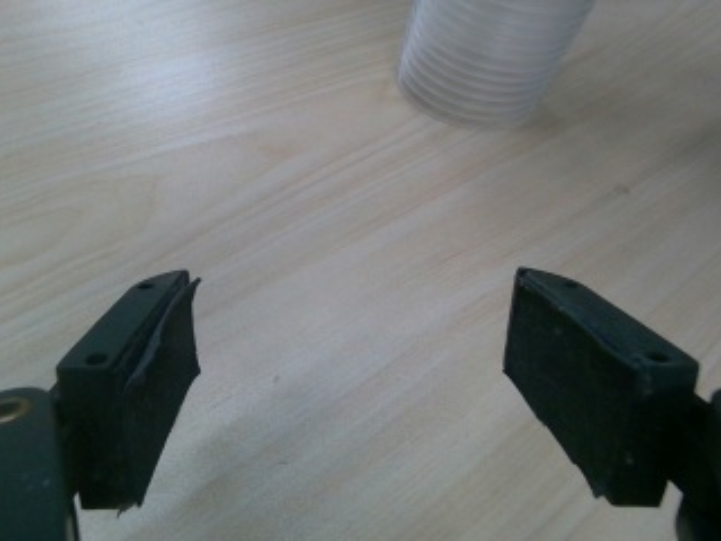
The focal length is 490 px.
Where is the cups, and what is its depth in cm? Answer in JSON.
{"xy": [492, 55], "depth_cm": 20.0}
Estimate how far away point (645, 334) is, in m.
0.073
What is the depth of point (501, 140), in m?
0.224
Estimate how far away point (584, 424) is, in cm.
7.8
